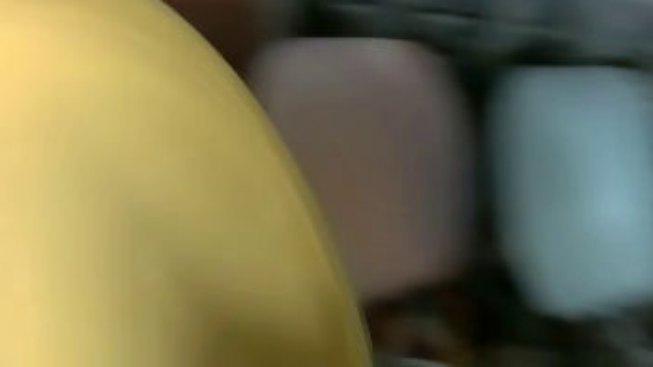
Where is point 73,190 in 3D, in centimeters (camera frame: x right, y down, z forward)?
(-6.0, 0.2, 15.0)

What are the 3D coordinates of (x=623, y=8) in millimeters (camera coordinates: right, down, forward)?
(173, -101, 344)

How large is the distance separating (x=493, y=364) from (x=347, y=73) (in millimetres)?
164

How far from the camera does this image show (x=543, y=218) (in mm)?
233

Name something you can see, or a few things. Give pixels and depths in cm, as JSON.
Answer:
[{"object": "round yellow plate", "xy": [34, 248], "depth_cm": 15.4}]

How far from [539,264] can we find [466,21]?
7.16 inches

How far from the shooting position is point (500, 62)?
36.7 cm

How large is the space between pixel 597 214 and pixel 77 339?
0.185 m

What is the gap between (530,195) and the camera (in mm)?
234

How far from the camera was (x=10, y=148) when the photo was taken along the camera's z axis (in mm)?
154

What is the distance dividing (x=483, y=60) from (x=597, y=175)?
0.502 ft

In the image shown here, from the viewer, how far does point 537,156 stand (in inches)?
9.24

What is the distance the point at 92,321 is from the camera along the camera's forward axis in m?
0.149

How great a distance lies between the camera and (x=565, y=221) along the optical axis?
0.231m

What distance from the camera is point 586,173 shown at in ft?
0.752
